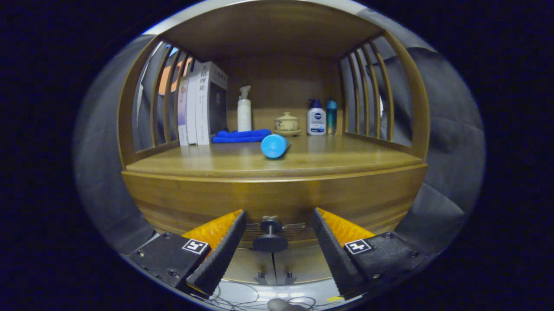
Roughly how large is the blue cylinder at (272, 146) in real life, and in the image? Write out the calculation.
Physical span ≈ 3.4 cm
Opposite edges: (264, 155), (283, 136)
Span in pixels = √((283 - 264)² + (155 - 136)²) = 27 px
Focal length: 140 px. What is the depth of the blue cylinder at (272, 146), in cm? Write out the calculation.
Distance from the camera = focal length × physical span / span in pixels = 140 × 3.4 / 27 = 17.6 cm
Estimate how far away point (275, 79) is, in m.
0.412
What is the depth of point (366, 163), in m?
0.144
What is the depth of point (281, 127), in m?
0.396
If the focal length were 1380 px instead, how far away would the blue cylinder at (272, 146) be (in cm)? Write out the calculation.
Distance from the camera = focal length × physical span / span in pixels = 1380 × 3.4 / 27 = 173.8 cm
